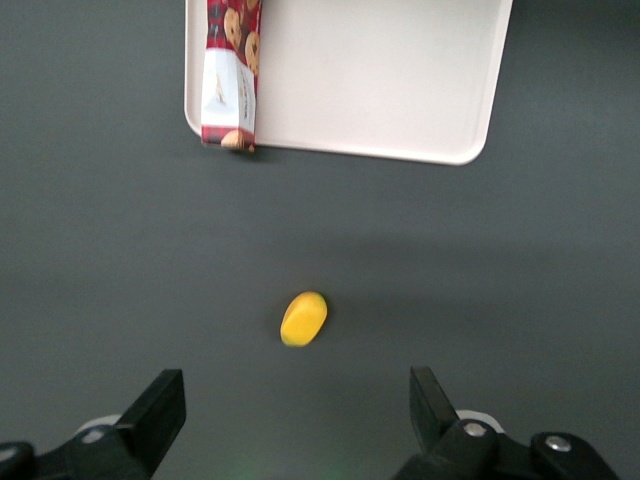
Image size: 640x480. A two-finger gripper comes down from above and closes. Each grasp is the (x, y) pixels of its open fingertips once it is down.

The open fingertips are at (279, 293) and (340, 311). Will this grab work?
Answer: Yes

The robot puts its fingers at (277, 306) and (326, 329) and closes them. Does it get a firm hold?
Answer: Yes

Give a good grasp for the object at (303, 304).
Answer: [[281, 305], [322, 328]]

